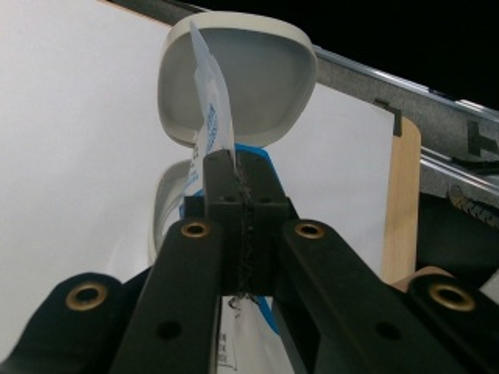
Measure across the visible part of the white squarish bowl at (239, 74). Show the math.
Physical size ≈ 7.4 cm
Edge pixels: (158, 79), (315, 79)
Size in pixels = 315 − 158 = 157 px
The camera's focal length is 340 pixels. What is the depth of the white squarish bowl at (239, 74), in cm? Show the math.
Distance from the camera = focal length × physical size ÷ size in pixels = 340 × 7.4 ÷ 157 = 16.0 cm
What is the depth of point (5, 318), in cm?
23.1
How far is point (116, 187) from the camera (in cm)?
29.2
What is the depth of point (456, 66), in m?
1.226
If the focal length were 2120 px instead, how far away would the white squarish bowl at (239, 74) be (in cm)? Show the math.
Distance from the camera = focal length × physical size ÷ size in pixels = 2120 × 7.4 ÷ 157 = 99.9 cm
